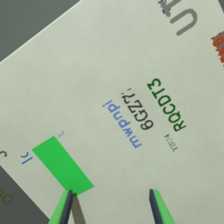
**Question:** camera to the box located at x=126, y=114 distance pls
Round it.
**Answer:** 0.10 m

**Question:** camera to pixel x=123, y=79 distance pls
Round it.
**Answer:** 0.10 m

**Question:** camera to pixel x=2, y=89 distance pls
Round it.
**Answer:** 0.10 m

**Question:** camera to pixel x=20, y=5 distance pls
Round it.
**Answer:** 0.11 m

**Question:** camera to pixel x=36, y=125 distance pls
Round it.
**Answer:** 0.10 m

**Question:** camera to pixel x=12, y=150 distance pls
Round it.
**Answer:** 0.11 m

